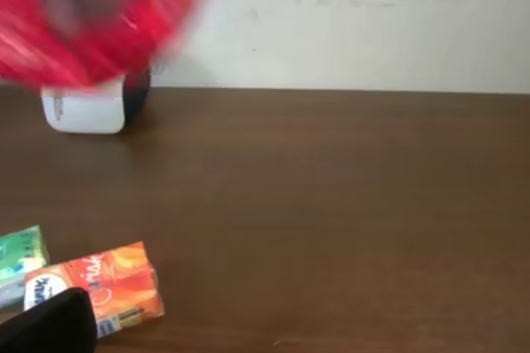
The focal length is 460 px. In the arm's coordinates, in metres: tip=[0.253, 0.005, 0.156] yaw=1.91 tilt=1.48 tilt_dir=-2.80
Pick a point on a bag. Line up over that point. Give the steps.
Bag: pixel (37, 9)
Going straight down, the gripper lands: below the image
Gap right in the image ≈ -0.127 m
Gap up in the image ≈ 0.143 m
Image right, in the arm's axes = (cos(yaw), sin(yaw)) = (cos(1.91), sin(1.91)) = (-0.333, 0.943)
Image up, in the arm's axes = (-sin(yaw), cos(yaw)) = (-0.943, -0.333)
Move = gap right × image right + gap up × image up = -0.127 × (-0.333, 0.943) + 0.143 × (-0.943, -0.333) = (-0.093, -0.167) m
New position = tip + move = (0.253, 0.005) + (-0.093, -0.167) = (0.160, -0.162) m
Distance to move = √((-0.093)² + (-0.167)²) = 0.191 m
Lined up before the move (within 0.02 m)? 0.191 ≥ 0.02, so no
